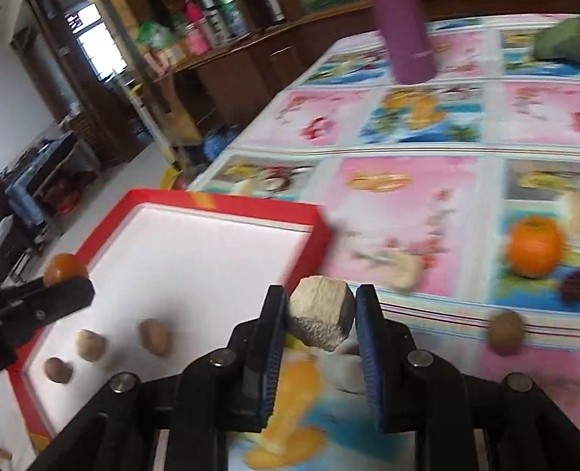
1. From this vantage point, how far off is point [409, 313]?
It's 17.5 centimetres away.
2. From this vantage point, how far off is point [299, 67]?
It's 139.2 centimetres away.
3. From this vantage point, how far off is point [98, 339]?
It's 23.7 centimetres away.
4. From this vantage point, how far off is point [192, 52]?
It's 166.6 centimetres away.
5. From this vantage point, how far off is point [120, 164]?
It's 357.9 centimetres away.
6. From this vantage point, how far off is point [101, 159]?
It's 365.3 centimetres away.
